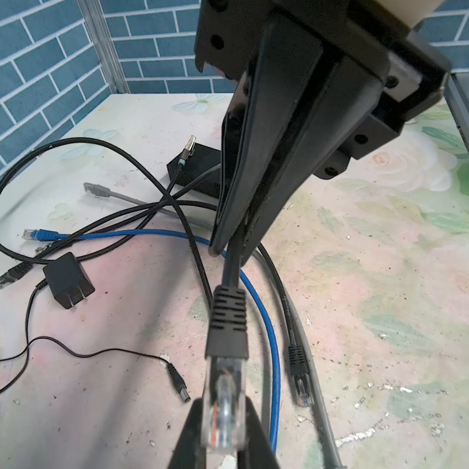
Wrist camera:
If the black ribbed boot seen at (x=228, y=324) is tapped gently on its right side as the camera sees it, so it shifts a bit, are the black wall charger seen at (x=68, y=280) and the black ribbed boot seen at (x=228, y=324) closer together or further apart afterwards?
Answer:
Closer together
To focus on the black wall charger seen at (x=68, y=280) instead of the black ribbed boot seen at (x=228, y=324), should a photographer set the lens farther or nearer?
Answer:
Farther
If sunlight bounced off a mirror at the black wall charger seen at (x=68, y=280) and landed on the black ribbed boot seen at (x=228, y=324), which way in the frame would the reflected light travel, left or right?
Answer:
Right
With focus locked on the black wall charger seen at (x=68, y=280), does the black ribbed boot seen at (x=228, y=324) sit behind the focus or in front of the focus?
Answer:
In front of the focus
